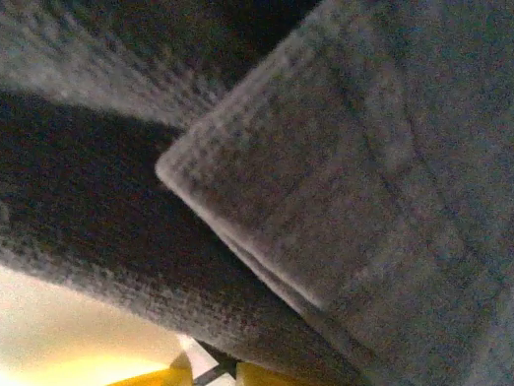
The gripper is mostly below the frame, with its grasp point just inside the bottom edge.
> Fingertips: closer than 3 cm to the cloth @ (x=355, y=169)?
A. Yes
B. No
B.
